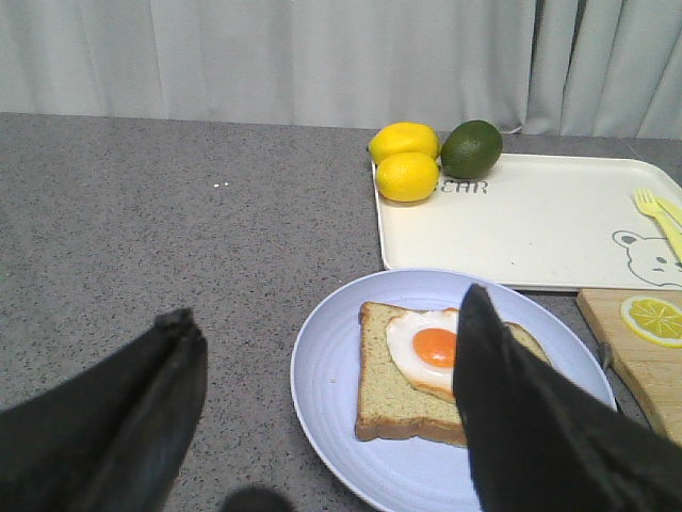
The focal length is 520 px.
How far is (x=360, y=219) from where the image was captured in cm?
58.0

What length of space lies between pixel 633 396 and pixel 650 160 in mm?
461

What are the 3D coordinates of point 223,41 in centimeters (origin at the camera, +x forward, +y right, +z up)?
(69.6, -15.7, 25.3)

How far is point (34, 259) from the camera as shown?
49.7 centimetres

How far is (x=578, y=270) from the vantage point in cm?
52.0

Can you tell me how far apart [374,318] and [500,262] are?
0.572 ft

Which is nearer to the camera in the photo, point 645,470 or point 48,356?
point 645,470

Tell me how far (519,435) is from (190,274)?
441mm

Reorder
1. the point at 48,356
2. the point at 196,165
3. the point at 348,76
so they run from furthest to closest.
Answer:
the point at 348,76, the point at 196,165, the point at 48,356

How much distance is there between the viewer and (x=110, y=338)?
42.2 centimetres

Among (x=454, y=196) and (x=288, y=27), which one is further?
(x=288, y=27)

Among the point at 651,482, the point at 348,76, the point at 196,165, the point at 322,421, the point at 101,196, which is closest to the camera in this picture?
the point at 651,482

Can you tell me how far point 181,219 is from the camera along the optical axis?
564 millimetres

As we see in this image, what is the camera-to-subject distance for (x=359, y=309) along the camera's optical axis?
0.436 m

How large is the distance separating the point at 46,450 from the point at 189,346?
0.111ft

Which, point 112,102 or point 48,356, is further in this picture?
point 112,102

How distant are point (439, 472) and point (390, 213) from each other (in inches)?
12.00

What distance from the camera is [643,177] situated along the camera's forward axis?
682 millimetres

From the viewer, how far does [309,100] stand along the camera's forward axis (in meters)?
0.754

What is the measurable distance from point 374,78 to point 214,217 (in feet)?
1.046

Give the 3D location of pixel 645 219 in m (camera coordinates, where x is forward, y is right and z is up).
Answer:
(0.602, 0.346, 0.015)

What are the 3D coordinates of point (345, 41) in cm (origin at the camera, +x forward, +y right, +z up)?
(70.3, 0.5, 25.6)

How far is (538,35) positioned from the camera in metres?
0.705
